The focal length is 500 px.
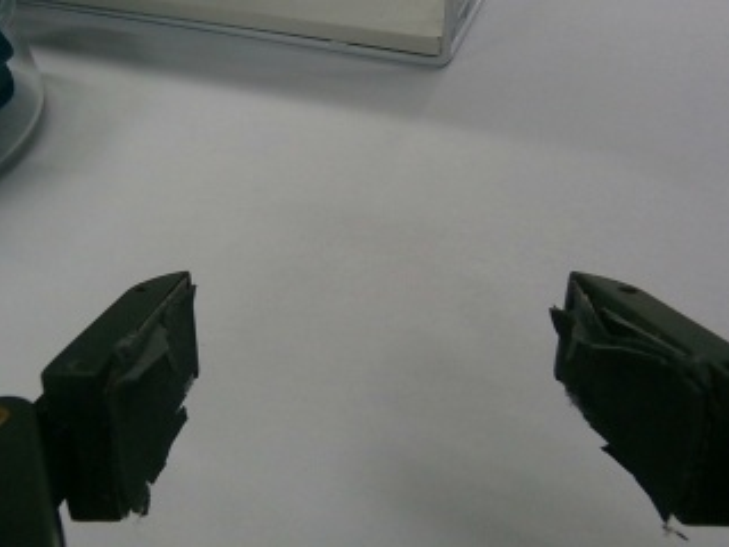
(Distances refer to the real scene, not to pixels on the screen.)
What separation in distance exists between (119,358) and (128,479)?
0.02 meters

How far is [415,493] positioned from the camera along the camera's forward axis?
14.4 centimetres

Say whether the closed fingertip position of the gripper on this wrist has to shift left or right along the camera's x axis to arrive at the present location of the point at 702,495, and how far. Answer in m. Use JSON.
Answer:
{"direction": "right", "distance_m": 0.044}

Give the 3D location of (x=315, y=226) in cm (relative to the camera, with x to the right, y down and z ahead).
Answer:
(-2.0, -1.9, 20.2)

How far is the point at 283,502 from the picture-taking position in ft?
0.47

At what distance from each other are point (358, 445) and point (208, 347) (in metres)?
0.06

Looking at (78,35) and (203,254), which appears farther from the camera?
(78,35)

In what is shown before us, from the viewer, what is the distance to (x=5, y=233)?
0.686ft

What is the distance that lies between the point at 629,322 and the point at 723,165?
172 millimetres

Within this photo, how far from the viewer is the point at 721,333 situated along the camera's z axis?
6.59 inches

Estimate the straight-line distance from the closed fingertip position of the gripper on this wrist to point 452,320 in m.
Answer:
0.07

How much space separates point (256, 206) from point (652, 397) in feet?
0.55

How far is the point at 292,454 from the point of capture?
0.499 feet

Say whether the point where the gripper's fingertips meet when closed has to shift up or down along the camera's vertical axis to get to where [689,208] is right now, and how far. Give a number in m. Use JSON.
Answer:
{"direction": "up", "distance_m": 0.031}

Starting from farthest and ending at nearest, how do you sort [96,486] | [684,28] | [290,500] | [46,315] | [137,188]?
[684,28]
[137,188]
[46,315]
[290,500]
[96,486]

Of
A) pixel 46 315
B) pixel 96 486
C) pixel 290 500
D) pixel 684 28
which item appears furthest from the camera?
pixel 684 28

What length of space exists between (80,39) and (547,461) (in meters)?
0.34

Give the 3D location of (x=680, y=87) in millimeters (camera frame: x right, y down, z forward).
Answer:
(145, -86, 237)

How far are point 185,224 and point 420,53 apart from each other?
146 mm

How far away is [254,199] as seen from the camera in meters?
0.21

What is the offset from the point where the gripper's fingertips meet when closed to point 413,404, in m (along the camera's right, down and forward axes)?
(0.014, 0.035, 0.046)

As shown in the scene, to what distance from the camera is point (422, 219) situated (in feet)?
0.66

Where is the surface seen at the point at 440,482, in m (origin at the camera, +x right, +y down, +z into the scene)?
(0.022, 0.061, 0.146)

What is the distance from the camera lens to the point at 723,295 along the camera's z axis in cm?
17.6

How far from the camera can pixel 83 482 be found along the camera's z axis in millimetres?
65

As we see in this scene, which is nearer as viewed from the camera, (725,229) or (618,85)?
(725,229)

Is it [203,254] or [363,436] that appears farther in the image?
[203,254]
